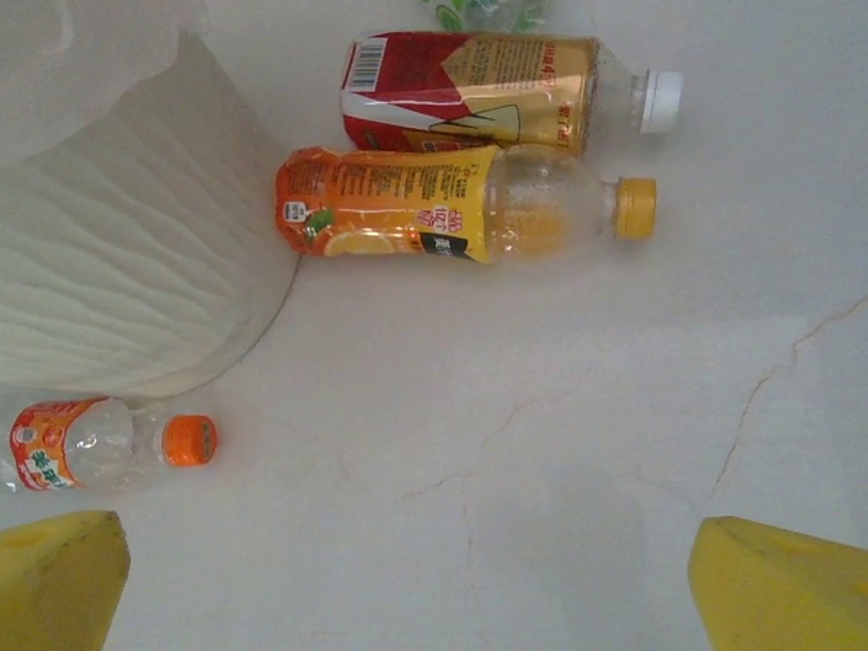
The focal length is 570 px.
If the thin liner tows the red-gold bottle seen at (476, 93) behind it, which way is the pair heading in the image, right or left?

left

If the red-gold bottle seen at (476, 93) and the thin liner were accidentally swapped, on which side of the thin liner would the red-gold bottle seen at (476, 93) then be, left or right?

left

